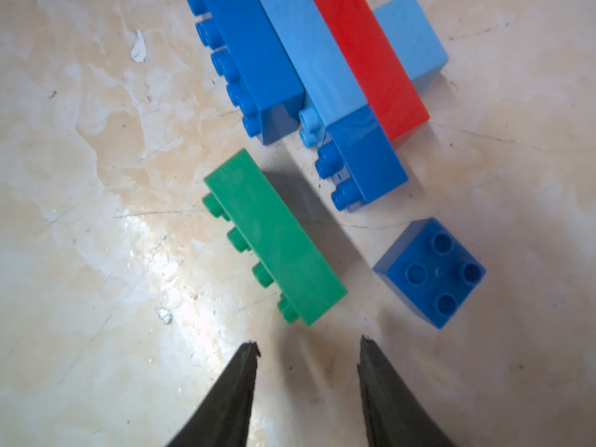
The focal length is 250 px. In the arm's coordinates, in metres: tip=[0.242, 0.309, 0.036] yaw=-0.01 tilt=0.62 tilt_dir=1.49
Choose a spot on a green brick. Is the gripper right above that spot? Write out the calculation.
Green brick: pixel (273, 235)
Going straight down, the gripper lands at: (303, 342)
Error right in the image ≈ -0.013 m
Error up in the image ≈ 0.045 m
Image right, in the arm's axes = (cos(yaw), sin(yaw)) = (cos(-0.01), sin(-0.01)) = (1.000, -0.010)
Image up, in the arm's axes = (-sin(yaw), cos(yaw)) = (0.010, 1.000)
Move = error right * image right + error up * image up = -0.013 * (1.000, -0.010) + 0.045 * (0.010, 1.000) = (-0.013, 0.045) m
Goal = tip + move = (0.242, 0.309) + (-0.013, 0.045) = (0.229, 0.354) m
Distance to move = sqrt((-0.013)^2 + 0.045^2) = 0.047 m
Lined up (within 0.02 m)? 0.047 >= 0.02, so no
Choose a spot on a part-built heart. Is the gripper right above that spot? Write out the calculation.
Part-built heart: pixel (324, 65)
Going straight down, the gripper lands at: (303, 342)
Error right in the image ≈ 0.006 m
Error up in the image ≈ 0.109 m
Image right, in the arm's axes = (cos(yaw), sin(yaw)) = (cos(-0.01), sin(-0.01)) = (1.000, -0.010)
Image up, in the arm's axes = (-sin(yaw), cos(yaw)) = (0.010, 1.000)
Move = error right * image right + error up * image up = 0.006 * (1.000, -0.010) + 0.109 * (0.010, 1.000) = (0.007, 0.109) m
Goal = tip + move = (0.242, 0.309) + (0.007, 0.109) = (0.249, 0.418) m
Distance to move = sqrt(0.007^2 + 0.109^2) = 0.109 m
Lined up (within 0.02 m)? 0.109 >= 0.02, so no
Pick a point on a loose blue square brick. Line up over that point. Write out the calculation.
Loose blue square brick: pixel (430, 271)
Going straight down, the gripper lands at: (303, 342)
Error right in the image ≈ 0.053 m
Error up in the image ≈ 0.033 m
Image right, in the arm's axes = (cos(yaw), sin(yaw)) = (cos(-0.01), sin(-0.01)) = (1.000, -0.010)
Image up, in the arm's axes = (-sin(yaw), cos(yaw)) = (0.010, 1.000)
Move = error right * image right + error up * image up = 0.053 * (1.000, -0.010) + 0.033 * (0.010, 1.000) = (0.053, 0.032) m
Goal = tip + move = (0.242, 0.309) + (0.053, 0.032) = (0.295, 0.341) m
Distance to move = sqrt(0.053^2 + 0.032^2) = 0.062 m
Lined up to begin with (within 0.02 m)? 0.062 >= 0.02, so no
